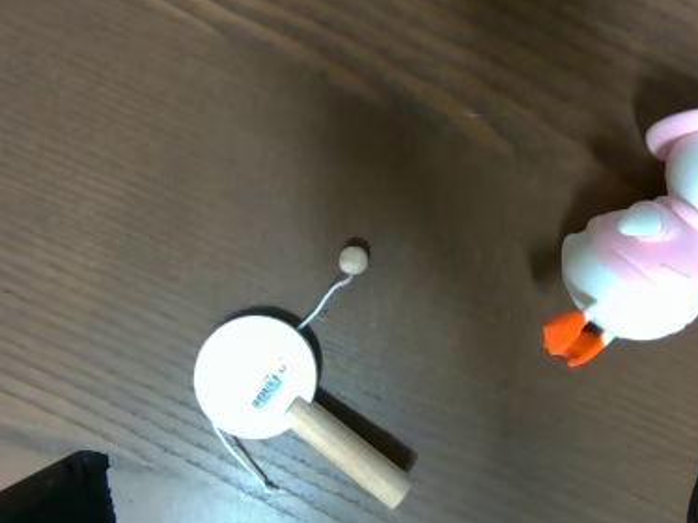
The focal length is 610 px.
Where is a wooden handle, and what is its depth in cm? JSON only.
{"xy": [327, 436], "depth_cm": 24.6}
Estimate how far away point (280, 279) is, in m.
0.259
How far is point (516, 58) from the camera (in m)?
0.267
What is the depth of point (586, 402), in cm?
26.6
